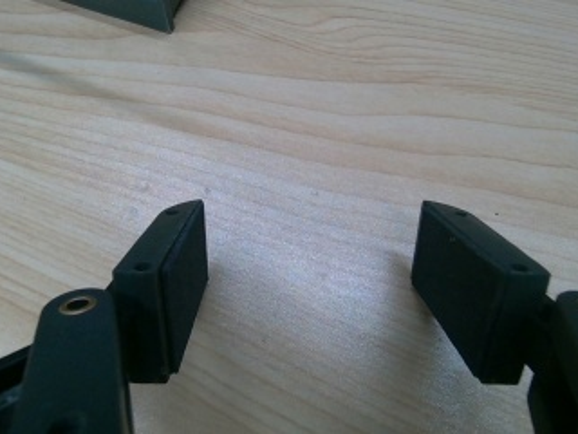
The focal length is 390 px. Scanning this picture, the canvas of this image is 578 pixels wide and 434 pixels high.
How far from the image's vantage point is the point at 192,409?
9.1cm

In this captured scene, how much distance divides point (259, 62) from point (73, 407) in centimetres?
13.3

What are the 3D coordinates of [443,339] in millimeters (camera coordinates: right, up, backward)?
(40, -31, -101)

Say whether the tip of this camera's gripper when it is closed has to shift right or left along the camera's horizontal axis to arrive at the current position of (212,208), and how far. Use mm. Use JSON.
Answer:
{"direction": "left", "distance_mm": 29}

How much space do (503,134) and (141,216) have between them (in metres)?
0.122

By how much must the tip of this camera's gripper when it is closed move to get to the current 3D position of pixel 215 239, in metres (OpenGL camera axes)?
(-0.027, 0.000, 0.000)

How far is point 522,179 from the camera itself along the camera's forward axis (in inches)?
4.97

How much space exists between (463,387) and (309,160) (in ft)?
0.251

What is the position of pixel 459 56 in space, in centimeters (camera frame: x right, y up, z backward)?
(6.6, 6.2, -15.4)

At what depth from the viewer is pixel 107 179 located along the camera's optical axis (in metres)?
0.122

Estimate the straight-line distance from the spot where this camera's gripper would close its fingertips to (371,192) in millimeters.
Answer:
26

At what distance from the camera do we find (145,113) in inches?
5.33

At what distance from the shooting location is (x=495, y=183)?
0.125 meters

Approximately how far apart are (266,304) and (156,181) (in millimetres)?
52

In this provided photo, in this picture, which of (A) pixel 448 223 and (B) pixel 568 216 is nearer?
(A) pixel 448 223

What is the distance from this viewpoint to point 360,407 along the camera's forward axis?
0.304ft

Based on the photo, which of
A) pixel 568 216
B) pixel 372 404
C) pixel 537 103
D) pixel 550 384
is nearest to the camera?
pixel 550 384

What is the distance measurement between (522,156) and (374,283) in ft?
0.230

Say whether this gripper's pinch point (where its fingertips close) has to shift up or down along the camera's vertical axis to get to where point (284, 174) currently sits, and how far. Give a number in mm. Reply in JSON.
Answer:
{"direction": "up", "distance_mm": 20}

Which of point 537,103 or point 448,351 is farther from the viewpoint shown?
point 537,103

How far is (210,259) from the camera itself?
0.110 metres

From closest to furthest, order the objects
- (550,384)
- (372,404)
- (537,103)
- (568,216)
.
(550,384)
(372,404)
(568,216)
(537,103)

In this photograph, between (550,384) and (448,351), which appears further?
(448,351)

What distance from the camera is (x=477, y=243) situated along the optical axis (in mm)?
74

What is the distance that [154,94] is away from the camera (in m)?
0.140

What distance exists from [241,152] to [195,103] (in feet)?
0.090

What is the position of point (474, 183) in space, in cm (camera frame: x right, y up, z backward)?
(5.8, 1.1, -12.5)
